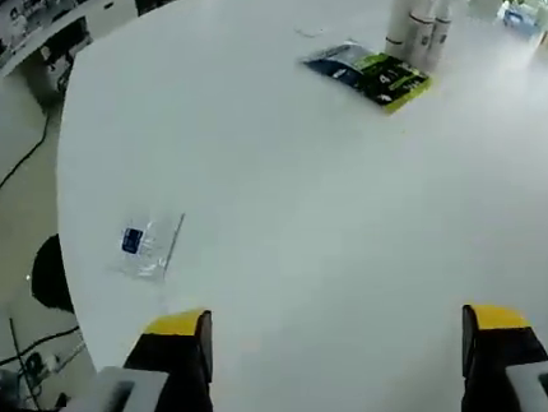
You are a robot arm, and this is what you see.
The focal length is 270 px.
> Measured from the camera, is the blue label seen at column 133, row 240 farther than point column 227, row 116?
no
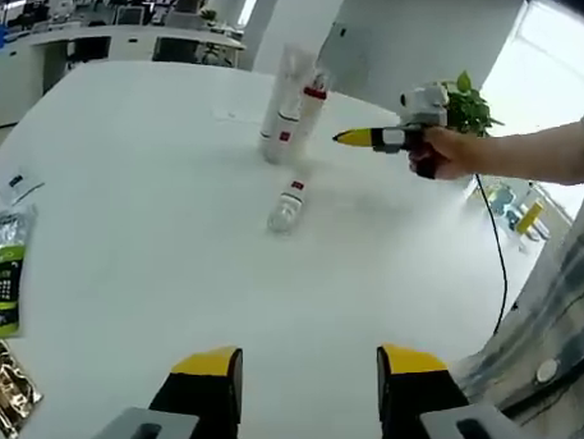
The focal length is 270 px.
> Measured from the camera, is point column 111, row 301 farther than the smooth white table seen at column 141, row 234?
no
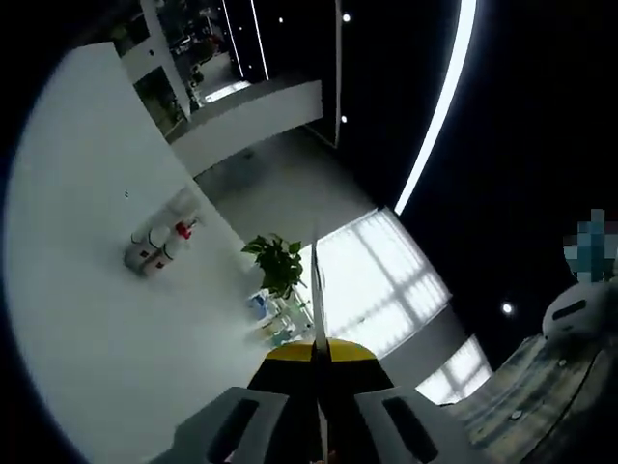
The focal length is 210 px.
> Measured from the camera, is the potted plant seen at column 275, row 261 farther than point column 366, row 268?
no
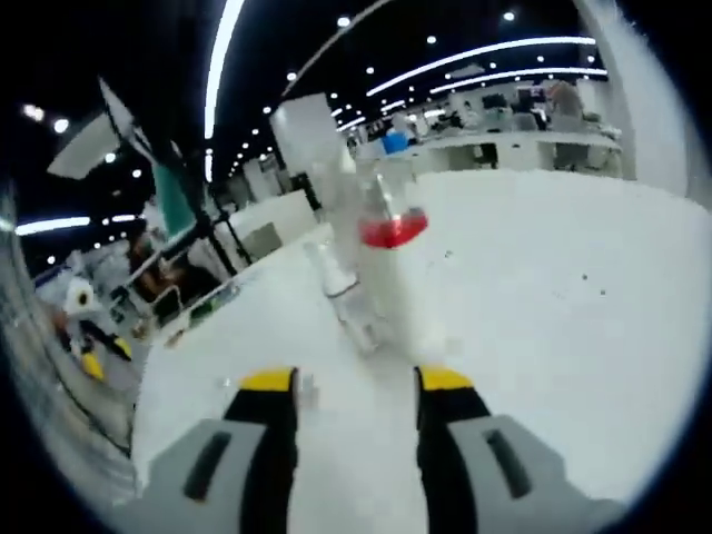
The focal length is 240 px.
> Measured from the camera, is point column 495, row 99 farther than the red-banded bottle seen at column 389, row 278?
yes
